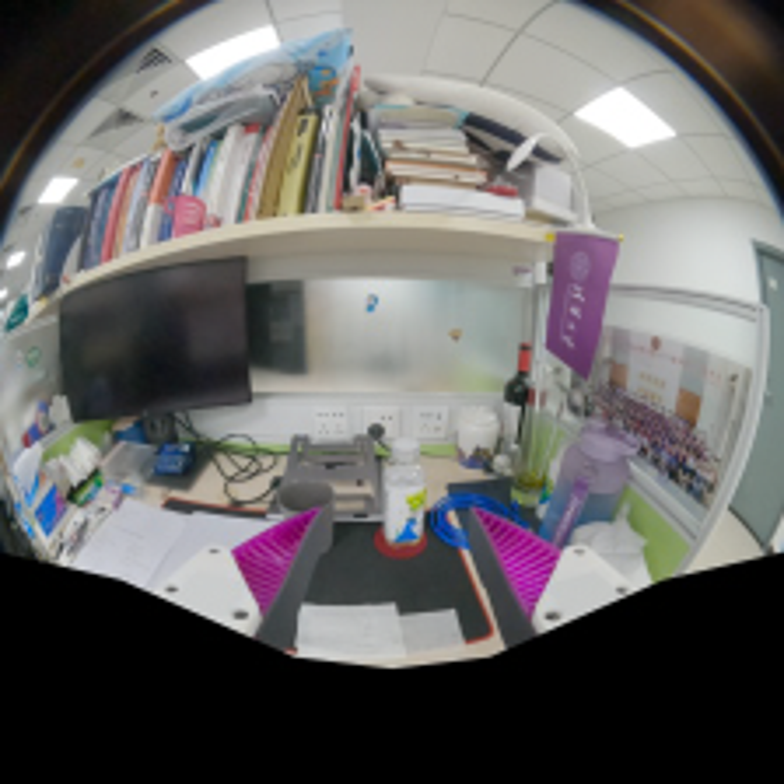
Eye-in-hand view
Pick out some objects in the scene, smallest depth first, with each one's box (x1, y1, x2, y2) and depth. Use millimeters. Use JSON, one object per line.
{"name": "white paper sheet", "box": [294, 602, 406, 662], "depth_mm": 281}
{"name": "white paper sheet", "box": [399, 609, 466, 654], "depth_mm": 288}
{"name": "purple pennant flag", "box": [546, 234, 620, 378], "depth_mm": 337}
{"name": "book", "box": [224, 122, 262, 224], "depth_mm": 375}
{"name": "book", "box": [276, 112, 318, 217], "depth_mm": 376}
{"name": "black desk mat", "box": [304, 522, 494, 644], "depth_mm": 377}
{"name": "white paper sheet", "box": [150, 511, 284, 588], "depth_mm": 417}
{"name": "white plastic bottle", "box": [385, 438, 427, 546], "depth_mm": 419}
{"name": "blue cable coil", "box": [430, 494, 528, 550], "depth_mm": 542}
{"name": "white jar", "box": [458, 406, 500, 469], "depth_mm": 614}
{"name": "dark wine bottle", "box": [500, 343, 532, 452], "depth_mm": 641}

